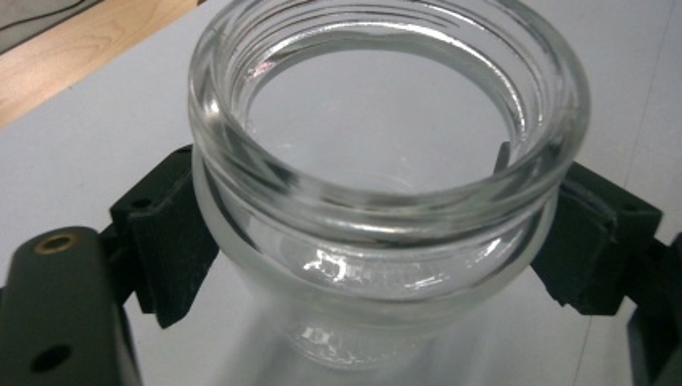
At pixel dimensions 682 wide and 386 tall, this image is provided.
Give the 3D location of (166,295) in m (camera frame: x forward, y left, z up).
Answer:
(0.074, 0.037, -0.022)

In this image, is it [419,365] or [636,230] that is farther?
[419,365]

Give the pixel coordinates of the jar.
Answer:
[386, 97]

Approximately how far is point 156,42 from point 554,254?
0.837 feet

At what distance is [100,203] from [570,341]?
0.22 meters

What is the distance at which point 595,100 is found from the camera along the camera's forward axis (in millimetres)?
217

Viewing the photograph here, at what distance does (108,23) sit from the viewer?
10.82 inches

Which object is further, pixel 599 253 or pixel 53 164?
pixel 53 164

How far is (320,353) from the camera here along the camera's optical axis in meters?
0.12

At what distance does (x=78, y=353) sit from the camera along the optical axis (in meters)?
0.05

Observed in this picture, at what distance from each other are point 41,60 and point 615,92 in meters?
0.40

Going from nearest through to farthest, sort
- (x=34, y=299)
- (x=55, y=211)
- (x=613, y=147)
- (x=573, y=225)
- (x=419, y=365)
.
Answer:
(x=34, y=299) < (x=573, y=225) < (x=419, y=365) < (x=55, y=211) < (x=613, y=147)

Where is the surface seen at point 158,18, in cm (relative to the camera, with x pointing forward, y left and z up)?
(28.1, 14.7, 14.1)

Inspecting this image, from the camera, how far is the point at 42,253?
0.204 ft

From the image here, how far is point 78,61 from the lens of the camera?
25.1 cm

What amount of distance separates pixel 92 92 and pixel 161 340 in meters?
0.16

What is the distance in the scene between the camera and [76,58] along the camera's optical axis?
25.2cm

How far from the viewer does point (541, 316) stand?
0.14m
